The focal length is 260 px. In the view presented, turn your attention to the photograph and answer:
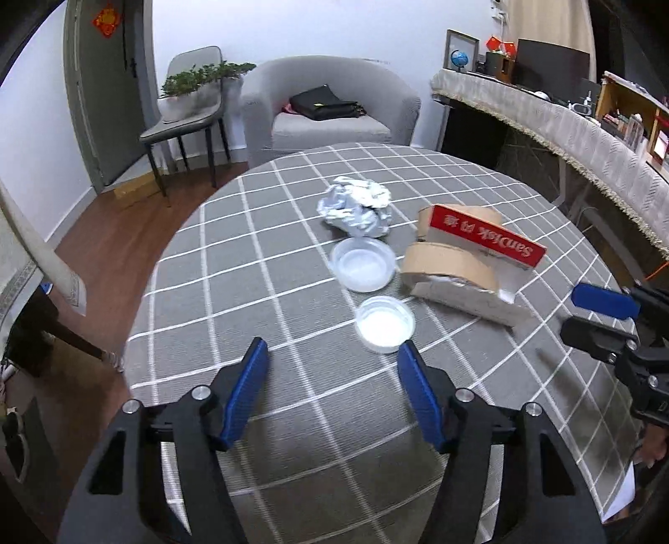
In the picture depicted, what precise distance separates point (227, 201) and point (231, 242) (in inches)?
2.41

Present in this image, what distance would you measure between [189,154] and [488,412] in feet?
6.127

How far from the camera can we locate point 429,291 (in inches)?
5.48

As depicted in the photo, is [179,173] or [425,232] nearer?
[425,232]

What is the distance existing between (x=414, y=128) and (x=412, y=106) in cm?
10.5

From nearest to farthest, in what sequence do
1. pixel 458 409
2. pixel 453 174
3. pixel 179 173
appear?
1. pixel 458 409
2. pixel 453 174
3. pixel 179 173

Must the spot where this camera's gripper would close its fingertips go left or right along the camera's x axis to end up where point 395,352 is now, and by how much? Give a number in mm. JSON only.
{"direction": "right", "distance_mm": 33}

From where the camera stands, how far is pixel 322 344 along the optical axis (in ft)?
0.426

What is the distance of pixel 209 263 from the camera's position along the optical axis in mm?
166

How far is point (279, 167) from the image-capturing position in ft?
0.865

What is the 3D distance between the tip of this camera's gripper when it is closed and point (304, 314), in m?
0.023

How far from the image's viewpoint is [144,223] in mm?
1063

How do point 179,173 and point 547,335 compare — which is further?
point 179,173

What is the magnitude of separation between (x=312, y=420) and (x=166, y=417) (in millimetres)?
64

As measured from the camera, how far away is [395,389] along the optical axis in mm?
114

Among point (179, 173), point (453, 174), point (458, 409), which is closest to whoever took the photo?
point (458, 409)

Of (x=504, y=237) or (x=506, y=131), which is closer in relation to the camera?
(x=504, y=237)

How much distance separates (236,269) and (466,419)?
15.3 cm

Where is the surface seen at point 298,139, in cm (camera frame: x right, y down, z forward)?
(-12.8, -52.6, 87.8)

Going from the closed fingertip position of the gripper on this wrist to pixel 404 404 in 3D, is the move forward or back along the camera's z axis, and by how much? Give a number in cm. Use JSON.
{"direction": "back", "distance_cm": 2.2}

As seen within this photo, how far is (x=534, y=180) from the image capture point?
1.045 m

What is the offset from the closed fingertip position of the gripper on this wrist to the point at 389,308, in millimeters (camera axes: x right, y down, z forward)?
(32, -18, 7)

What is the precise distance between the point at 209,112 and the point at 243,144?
0.465m

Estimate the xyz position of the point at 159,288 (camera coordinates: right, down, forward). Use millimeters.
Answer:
(-118, 8, 147)

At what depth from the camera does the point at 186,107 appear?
0.910 m

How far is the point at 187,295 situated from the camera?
0.477 feet

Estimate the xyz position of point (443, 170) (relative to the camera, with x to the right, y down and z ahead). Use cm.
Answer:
(14.3, -13.7, 28.8)
